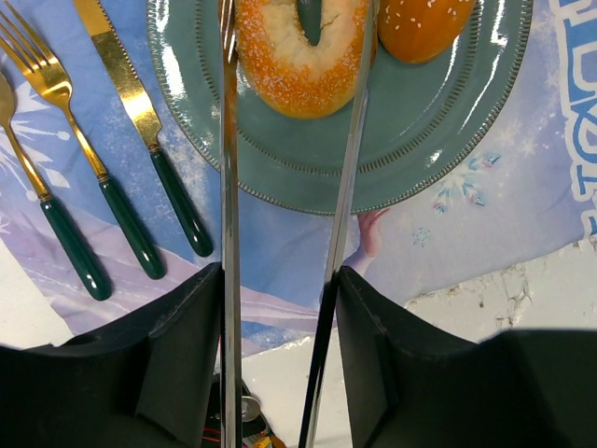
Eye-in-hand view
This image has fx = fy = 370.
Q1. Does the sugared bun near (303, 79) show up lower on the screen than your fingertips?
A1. Nope.

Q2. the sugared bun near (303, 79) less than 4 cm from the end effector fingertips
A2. Nope.

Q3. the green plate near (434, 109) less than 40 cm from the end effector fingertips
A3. Yep.

